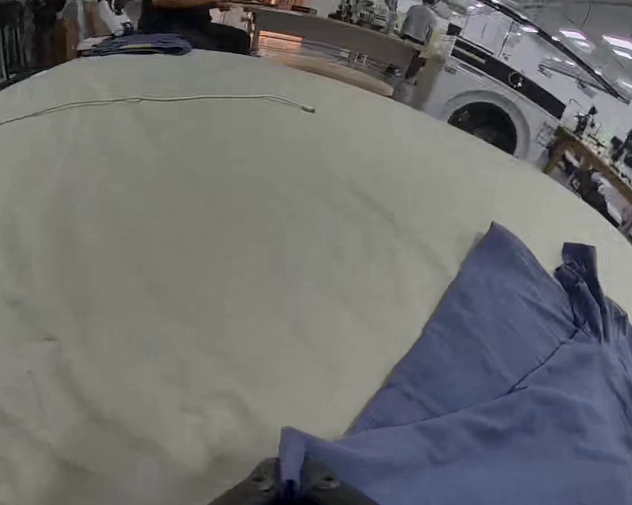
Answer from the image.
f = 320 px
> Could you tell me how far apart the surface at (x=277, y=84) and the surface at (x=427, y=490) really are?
27.0 inches
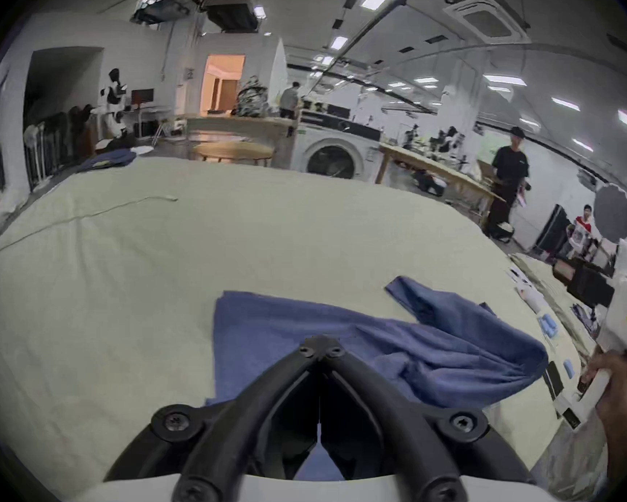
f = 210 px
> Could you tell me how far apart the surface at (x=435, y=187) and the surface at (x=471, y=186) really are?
98.9 inches
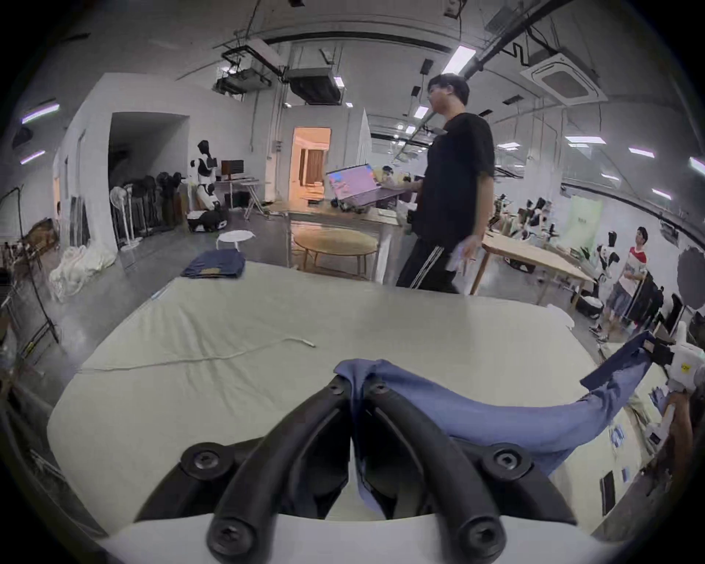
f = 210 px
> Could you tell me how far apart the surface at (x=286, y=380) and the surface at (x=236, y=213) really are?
195.5 inches
